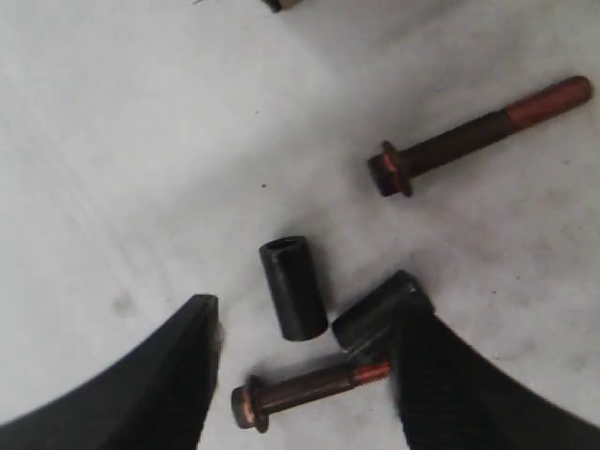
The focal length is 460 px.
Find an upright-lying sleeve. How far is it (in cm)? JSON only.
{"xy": [292, 288], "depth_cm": 16.1}
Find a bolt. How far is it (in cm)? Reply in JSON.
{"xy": [305, 388], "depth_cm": 17.6}
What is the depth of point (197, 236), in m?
0.179
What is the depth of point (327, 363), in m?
0.184
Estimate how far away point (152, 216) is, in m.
0.179
